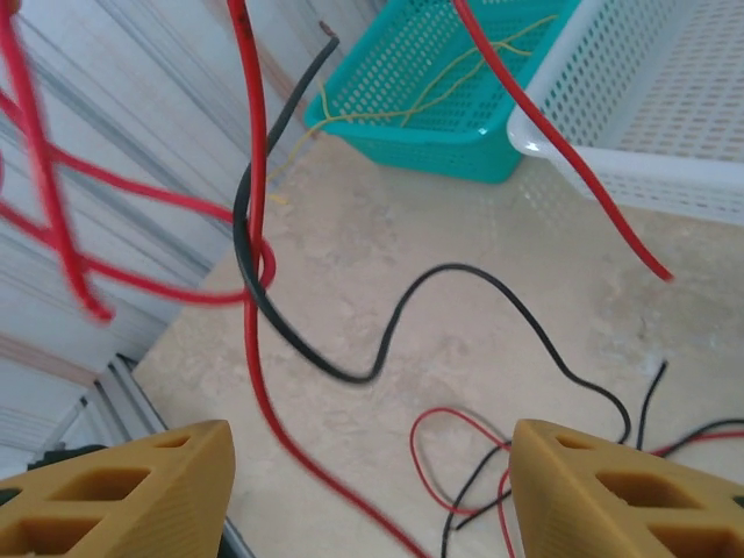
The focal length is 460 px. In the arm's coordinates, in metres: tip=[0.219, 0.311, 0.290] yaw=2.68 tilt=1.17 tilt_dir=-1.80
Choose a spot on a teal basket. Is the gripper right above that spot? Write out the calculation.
Teal basket: at (456, 138)
Spot straight below the gripper: below the picture
Error right in the picture ≈ -0.008 m
Error up in the picture ≈ 0.297 m
Picture right, in the arm's axes = (cos(yaw), sin(yaw)) = (cos(2.68), sin(2.68)) = (-0.895, 0.445)
Picture up, in the arm's axes = (-sin(yaw), cos(yaw)) = (-0.445, -0.895)
Move = error right × picture right + error up × picture up = -0.008 × (-0.895, 0.445) + 0.297 × (-0.445, -0.895) = (-0.125, -0.269) m
Goal = tip + move = (0.219, 0.311) + (-0.125, -0.269) = (0.094, 0.042) m
Length of the move = √((-0.125)² + (-0.269)²) = 0.297 m
Lined up (within 0.02 m)? 0.297 ≥ 0.02, so no
